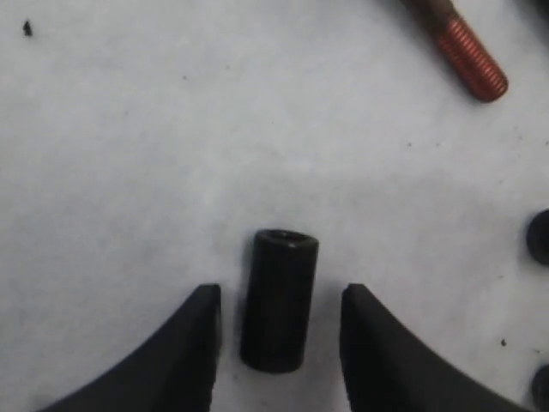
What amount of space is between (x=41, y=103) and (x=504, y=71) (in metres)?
0.127

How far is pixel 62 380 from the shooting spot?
0.115m

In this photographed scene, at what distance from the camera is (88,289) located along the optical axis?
11.2 cm

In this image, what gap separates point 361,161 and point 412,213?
23mm

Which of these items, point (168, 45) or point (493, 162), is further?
point (493, 162)

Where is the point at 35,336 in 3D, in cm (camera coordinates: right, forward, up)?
(-6.4, 11.2, -3.9)

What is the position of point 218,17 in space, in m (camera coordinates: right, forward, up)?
(-0.015, 0.108, 0.043)

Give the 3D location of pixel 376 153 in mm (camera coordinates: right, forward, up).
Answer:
(29, 121, 10)

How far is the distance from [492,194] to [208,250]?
0.286 feet

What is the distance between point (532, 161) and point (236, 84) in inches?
3.66

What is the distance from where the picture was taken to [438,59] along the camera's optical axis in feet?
0.393

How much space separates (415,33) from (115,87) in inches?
3.22

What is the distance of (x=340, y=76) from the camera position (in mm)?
116

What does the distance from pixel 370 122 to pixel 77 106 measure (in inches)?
3.04

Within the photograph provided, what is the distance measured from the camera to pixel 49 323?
0.367 feet

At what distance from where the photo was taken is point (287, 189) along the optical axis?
11.8 cm

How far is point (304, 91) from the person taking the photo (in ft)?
0.376

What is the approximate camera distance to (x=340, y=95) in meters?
0.116

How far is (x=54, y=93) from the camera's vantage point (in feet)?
0.341
